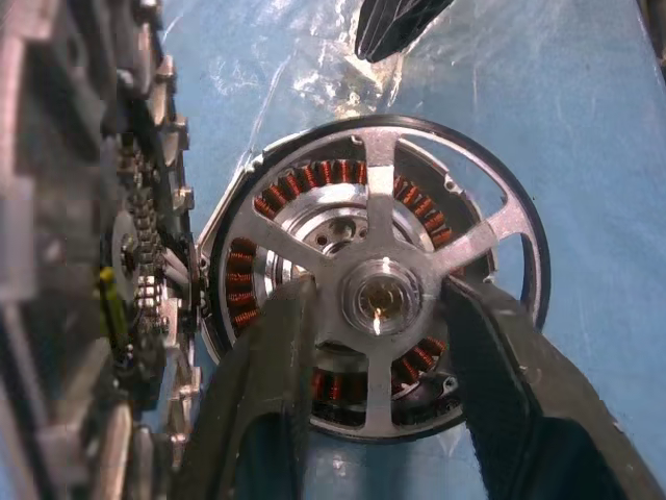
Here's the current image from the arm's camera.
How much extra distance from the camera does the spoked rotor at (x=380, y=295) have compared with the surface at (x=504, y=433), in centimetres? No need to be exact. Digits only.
3

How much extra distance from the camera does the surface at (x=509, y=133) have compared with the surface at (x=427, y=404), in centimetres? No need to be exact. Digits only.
11

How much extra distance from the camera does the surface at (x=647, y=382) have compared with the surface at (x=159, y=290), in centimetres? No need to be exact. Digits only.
8

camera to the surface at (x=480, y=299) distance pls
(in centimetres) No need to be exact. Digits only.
8

